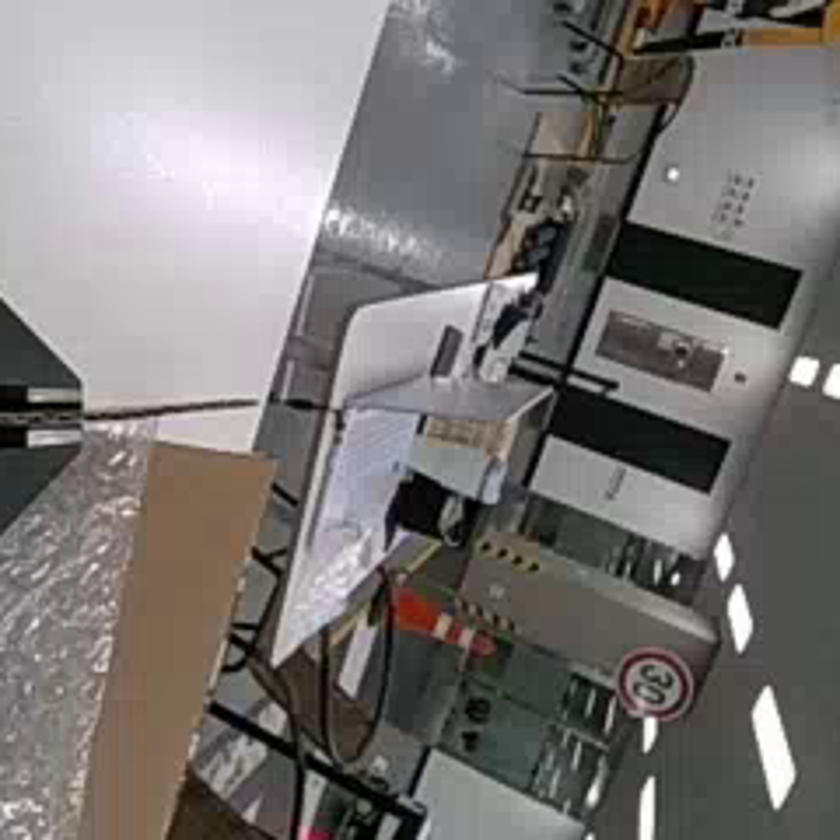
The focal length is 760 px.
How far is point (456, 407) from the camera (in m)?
1.09
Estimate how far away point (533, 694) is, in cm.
1042.5
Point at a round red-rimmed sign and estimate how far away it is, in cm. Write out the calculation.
Location: (656, 677)
Opposite edges: (621, 678), (694, 688)
Size in pixels = sqrt((694 - 621)^2 + (688 - 678)^2) = 74 px
Real size: about 42.4 cm
Distance = focal length * real size / size in pixels = 760 * 42.4 / 74 = 435.5 cm
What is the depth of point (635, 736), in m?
9.71
